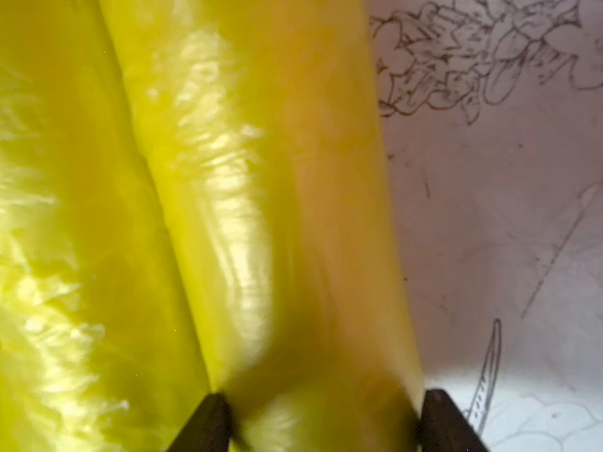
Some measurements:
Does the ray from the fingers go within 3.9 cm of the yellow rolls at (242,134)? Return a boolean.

False

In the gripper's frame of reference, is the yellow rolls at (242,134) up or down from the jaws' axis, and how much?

Up by 6.0 cm

